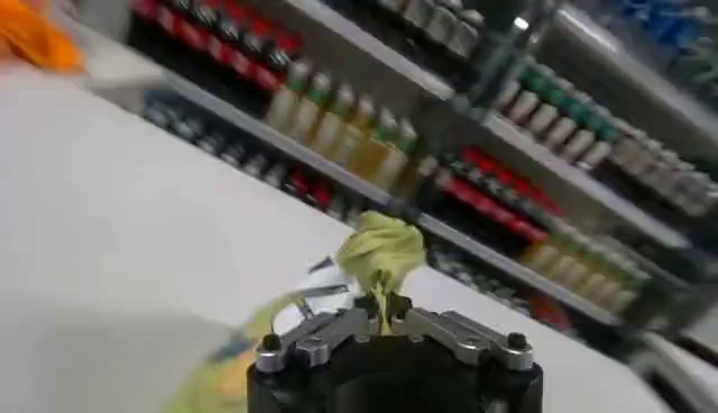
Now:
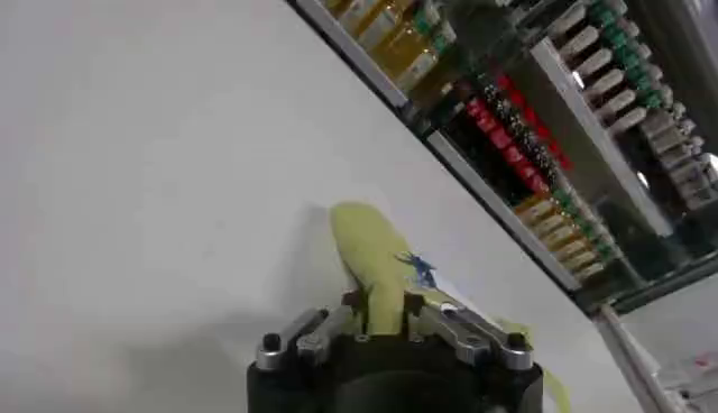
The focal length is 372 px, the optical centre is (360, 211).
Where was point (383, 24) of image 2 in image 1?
[350, 142]
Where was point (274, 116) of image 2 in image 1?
[250, 300]
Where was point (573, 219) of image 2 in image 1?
[582, 255]
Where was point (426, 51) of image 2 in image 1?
[392, 150]
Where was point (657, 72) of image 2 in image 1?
[603, 109]
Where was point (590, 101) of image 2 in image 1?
[552, 149]
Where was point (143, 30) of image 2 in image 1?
[144, 281]
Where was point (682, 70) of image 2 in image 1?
[627, 97]
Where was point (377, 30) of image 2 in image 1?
[346, 149]
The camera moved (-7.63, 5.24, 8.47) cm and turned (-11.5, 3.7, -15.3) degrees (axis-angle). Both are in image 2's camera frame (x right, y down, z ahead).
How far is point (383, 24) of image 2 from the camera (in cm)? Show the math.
Same point in image 1: (350, 142)
Lens distortion: small
Without the rotation = (350, 142) rotated by (11.5, -3.7, 15.3) degrees = (355, 58)
Shift in y = 58 - 24 = 34 px
Pixels from centre = 58 - 211 = -153 px
Depth = (focal length * move down - pixels from centre * move ahead) / shift = (372 * 5.24 - (-153) * 8.47) / 34 = (1949.28 - (-1295.91)) / 34 = 3245.19 / 34 = 95.4 cm
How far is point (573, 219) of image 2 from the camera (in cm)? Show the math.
Same point in image 1: (582, 255)
Lens distortion: small
Without the rotation = (582, 255) rotated by (11.5, -3.7, 15.3) degrees = (539, 232)
Shift in x = 539 - 573 = -34 px
Pixels from centre = 539 - 360 = 179 px
Depth = (focal length * move right - pixels from centre * move ahead) / shift = (372 * (-7.63) - 179 * 8.47) / (-34) = (-2838.36 - 1516.13) / (-34) = -4354.49 / (-34) = 128.1 cm
